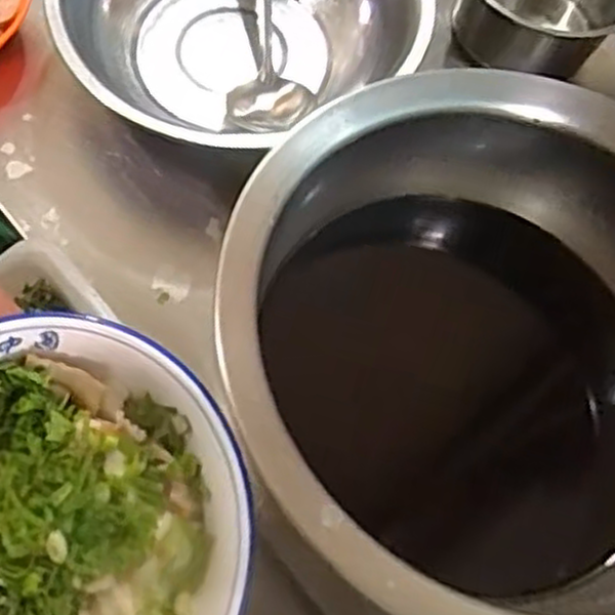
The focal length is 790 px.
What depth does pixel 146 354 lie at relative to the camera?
0.417 m

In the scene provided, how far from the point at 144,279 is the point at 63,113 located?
15.6 cm

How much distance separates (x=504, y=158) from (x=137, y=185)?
260 mm

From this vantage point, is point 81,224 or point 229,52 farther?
point 229,52

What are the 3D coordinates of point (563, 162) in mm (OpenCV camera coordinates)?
(146, -88, 485)

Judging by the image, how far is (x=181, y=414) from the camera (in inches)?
16.92

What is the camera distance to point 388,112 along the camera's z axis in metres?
0.448

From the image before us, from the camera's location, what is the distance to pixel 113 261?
559mm

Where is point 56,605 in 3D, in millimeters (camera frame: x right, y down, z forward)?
(-114, 131, 371)

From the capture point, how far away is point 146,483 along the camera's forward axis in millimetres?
414

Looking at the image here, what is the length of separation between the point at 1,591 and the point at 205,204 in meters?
0.304

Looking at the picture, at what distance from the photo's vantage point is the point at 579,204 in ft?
1.651

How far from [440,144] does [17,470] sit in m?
0.307

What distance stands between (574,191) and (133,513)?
0.311 m

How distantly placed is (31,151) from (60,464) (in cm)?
28.2

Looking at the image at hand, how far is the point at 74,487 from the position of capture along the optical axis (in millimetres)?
387

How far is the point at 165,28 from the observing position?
62.3 centimetres

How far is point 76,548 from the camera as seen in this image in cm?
37.8

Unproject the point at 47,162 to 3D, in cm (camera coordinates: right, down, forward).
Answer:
(-20.0, -11.0, 57.5)
